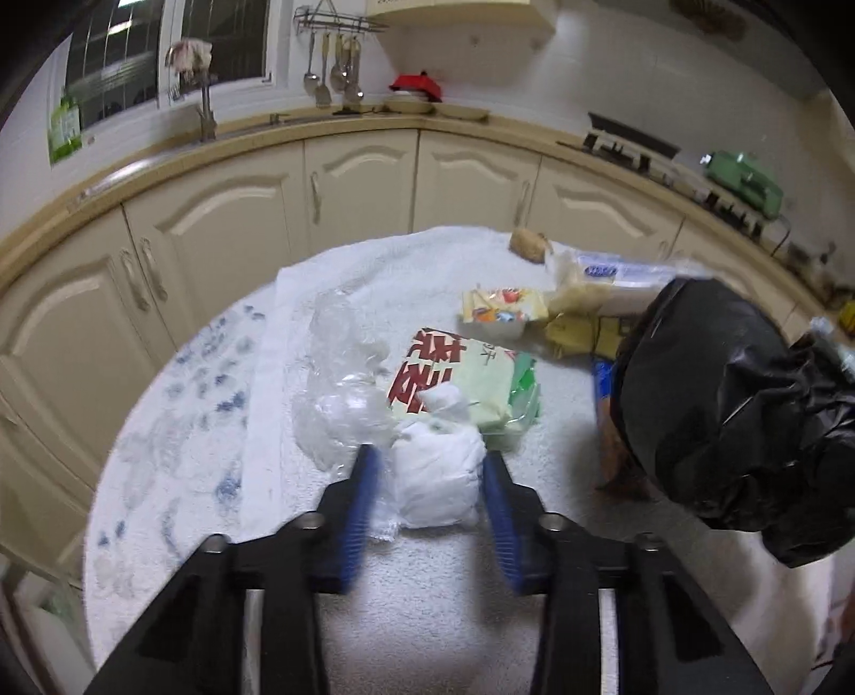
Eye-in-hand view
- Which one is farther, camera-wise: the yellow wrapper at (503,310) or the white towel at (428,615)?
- The yellow wrapper.
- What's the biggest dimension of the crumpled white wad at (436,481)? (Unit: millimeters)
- 54 mm.
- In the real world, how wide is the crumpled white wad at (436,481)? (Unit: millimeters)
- 32 mm.
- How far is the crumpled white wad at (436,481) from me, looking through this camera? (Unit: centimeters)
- 10.8 cm.
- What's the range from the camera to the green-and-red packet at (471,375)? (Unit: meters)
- 0.138 m.
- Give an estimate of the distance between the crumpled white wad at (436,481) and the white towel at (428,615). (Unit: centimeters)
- 4.9 cm.
